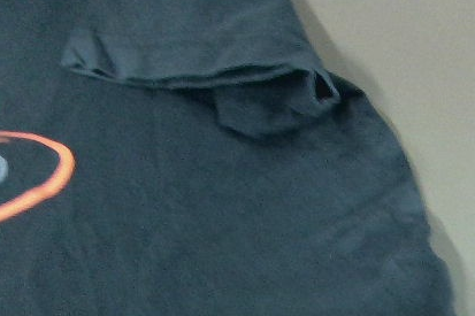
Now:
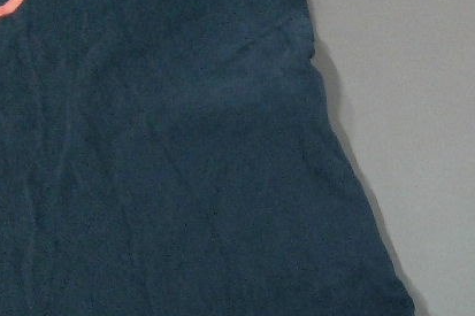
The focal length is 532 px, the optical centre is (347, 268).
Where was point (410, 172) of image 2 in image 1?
out of view
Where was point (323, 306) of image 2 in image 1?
out of view
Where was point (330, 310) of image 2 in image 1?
out of view
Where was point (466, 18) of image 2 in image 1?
out of view
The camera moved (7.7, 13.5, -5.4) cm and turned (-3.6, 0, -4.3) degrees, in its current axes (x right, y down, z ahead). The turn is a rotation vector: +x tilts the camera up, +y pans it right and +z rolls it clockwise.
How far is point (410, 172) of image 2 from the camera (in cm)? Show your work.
Match in image 1: out of view, so can't triangulate
Estimated depth ≈ 27.7 cm
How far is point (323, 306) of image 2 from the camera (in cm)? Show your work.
Match in image 1: out of view, so can't triangulate
Estimated depth ≈ 26.0 cm
